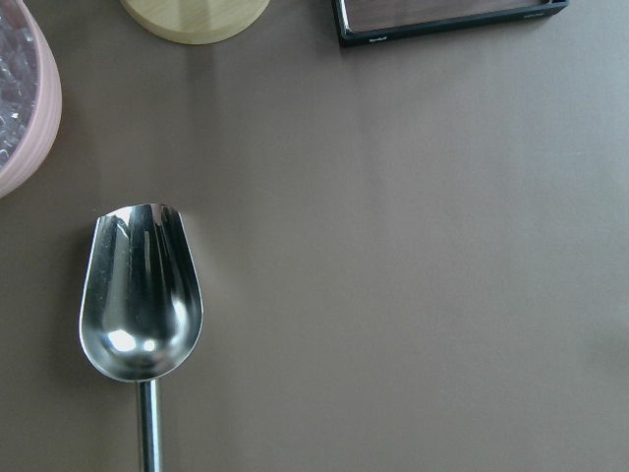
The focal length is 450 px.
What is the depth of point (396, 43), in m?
0.414
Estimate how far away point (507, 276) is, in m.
0.411
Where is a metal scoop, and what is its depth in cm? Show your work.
Position in the image: (141, 322)
Opposite edges: (80, 328), (195, 344)
Span in the image = √((195 - 80)² + (344 - 328)²) = 116 px
Real span ≈ 9.0 cm
Distance from the camera = focal length · real span / span in the image = 450 · 9.0 / 116 = 34.9 cm
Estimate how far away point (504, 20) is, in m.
0.415
